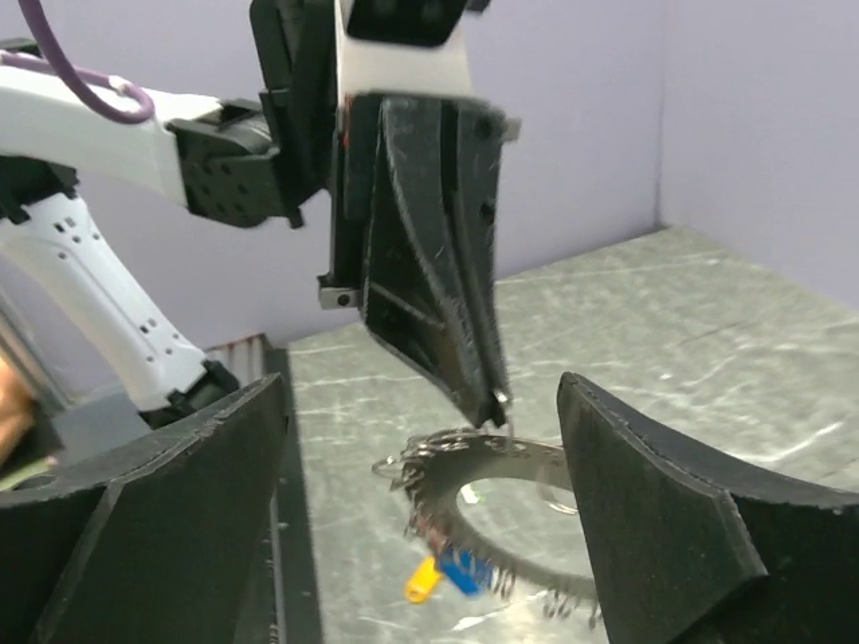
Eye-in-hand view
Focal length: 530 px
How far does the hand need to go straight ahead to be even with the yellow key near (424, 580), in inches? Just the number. 1.4
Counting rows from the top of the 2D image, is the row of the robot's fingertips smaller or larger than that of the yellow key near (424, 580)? smaller
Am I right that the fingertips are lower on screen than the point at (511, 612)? no
